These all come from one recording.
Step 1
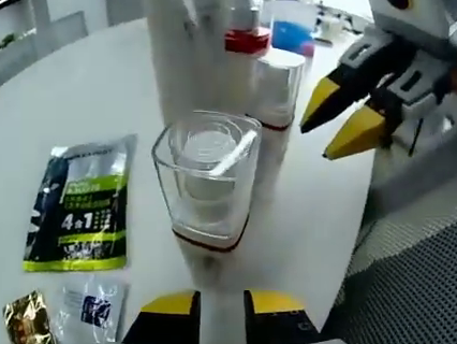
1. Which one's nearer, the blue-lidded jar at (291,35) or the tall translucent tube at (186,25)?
The tall translucent tube is nearer.
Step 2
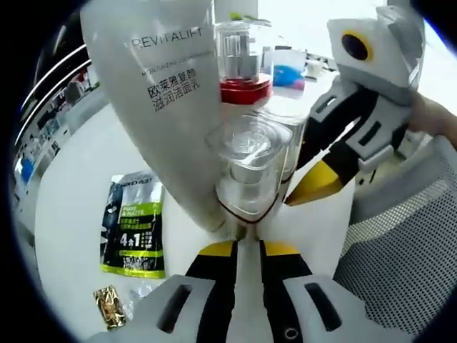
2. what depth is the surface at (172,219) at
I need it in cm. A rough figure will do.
The depth is 16 cm.
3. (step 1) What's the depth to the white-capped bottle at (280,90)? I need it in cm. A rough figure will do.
Looks like 12 cm.
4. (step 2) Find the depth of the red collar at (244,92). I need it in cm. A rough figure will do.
The red collar at (244,92) sits about 7 cm away.
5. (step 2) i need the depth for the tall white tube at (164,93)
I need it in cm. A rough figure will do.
I'd say 4 cm.
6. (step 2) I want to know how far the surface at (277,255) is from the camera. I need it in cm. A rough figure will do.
Its depth is about 8 cm.
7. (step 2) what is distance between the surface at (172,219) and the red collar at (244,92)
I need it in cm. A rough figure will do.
Estimated: 15 cm.
